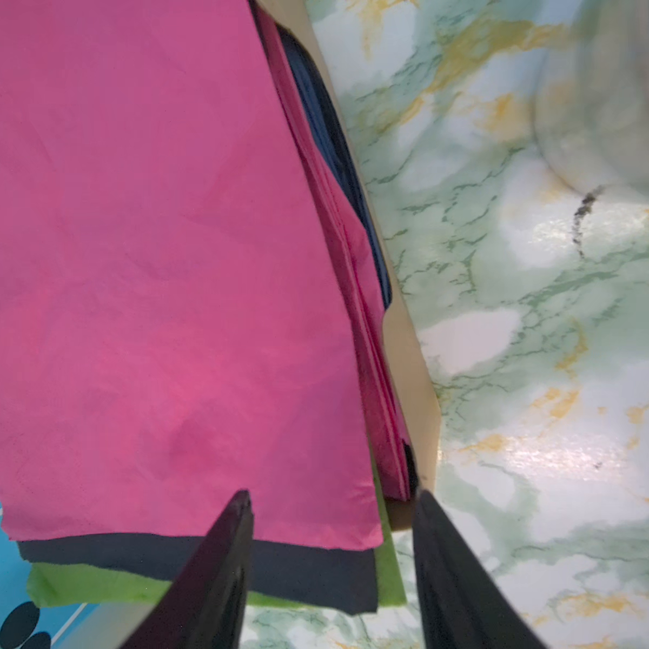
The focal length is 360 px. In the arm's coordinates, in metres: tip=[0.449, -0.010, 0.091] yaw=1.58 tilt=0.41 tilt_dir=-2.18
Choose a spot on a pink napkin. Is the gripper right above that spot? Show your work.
Pink napkin: at (71, 150)
Going straight down, the gripper lands at: (350, 453)
Error right in the image ≈ -0.104 m
Error up in the image ≈ 0.090 m
Image right, in the arm's axes = (cos(yaw), sin(yaw)) = (cos(1.58), sin(1.58)) = (-0.009, 1.000)
Image up, in the arm's axes = (-sin(yaw), cos(yaw)) = (-1.000, -0.009)
Move = error right × image right + error up × image up = -0.104 × (-0.009, 1.000) + 0.090 × (-1.000, -0.009) = (-0.089, -0.105) m
Goal = tip + move = (0.449, -0.010) + (-0.089, -0.105) = (0.360, -0.115) m
Length of the move = √((-0.089)² + (-0.105)²) = 0.138 m
Lined up (within 0.02 m)? 0.138 ≥ 0.02, so no
